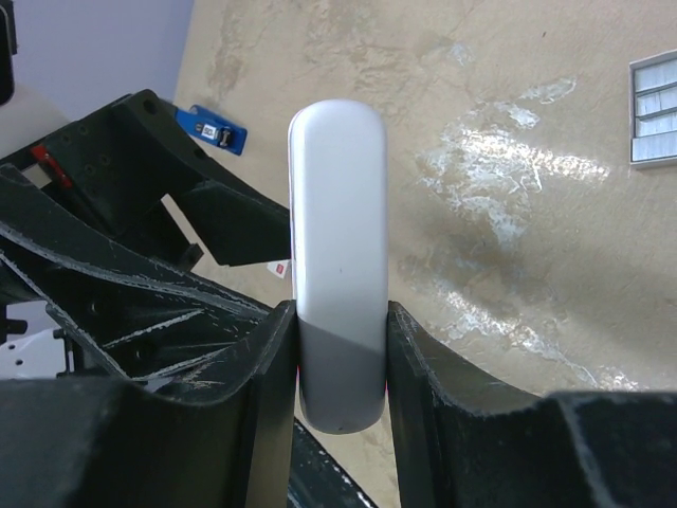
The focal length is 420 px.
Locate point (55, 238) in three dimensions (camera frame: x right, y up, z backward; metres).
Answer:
(-0.103, 0.008, -0.145)

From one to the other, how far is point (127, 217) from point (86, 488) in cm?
18.8

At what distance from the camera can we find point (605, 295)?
0.227m

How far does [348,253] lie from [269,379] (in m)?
0.046

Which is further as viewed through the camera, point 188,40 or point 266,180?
point 188,40

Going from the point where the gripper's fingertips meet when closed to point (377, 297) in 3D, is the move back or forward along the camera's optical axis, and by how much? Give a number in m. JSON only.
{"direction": "back", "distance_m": 0.027}

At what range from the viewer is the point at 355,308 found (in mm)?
123

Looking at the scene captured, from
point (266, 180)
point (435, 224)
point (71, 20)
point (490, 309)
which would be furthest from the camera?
point (71, 20)

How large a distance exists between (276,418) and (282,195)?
35.6cm

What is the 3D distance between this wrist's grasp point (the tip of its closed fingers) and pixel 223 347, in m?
0.056

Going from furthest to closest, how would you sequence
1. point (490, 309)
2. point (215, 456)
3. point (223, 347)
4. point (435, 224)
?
point (435, 224) → point (490, 309) → point (223, 347) → point (215, 456)

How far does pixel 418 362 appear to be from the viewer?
0.090 metres

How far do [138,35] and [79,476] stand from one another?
28.48 inches

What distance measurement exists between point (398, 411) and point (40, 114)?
20.0 cm

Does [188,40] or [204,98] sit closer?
[204,98]

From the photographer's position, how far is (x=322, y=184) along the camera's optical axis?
11.7cm

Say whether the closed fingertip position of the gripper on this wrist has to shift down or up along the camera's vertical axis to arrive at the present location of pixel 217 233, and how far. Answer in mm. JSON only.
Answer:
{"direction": "up", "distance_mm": 33}

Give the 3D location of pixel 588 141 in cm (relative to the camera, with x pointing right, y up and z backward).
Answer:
(13.8, 6.8, -23.6)

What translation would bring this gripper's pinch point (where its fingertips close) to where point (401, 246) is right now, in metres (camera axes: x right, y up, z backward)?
(0.044, 0.029, -0.176)

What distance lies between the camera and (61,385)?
3.4 cm

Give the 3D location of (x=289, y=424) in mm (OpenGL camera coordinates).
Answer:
(-16, -46, -116)

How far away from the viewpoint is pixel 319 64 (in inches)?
15.78

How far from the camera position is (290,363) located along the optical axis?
11.6 cm

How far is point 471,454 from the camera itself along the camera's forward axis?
55 millimetres

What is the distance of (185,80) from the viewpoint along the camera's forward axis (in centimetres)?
60.9

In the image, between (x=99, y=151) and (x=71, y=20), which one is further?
(x=71, y=20)

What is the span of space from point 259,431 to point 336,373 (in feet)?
0.157
